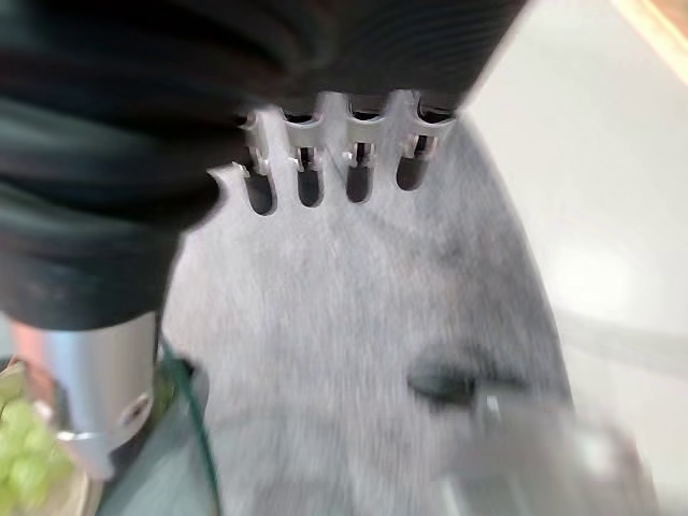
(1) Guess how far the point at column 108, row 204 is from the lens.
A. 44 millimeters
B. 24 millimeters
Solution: A.
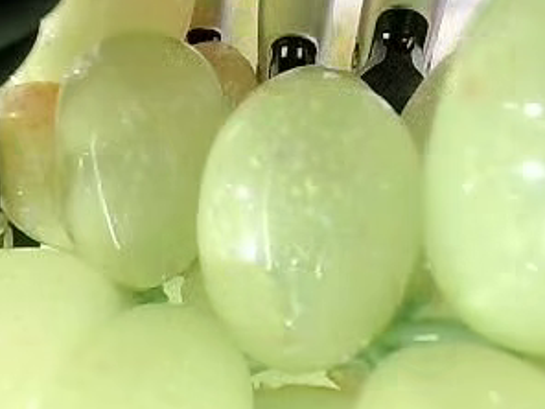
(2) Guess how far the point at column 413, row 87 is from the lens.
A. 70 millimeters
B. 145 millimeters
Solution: B.
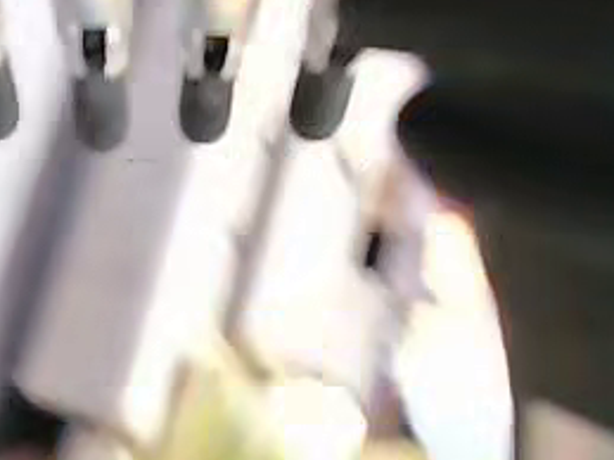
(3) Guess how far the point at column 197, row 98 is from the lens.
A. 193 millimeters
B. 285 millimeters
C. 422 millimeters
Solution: A.
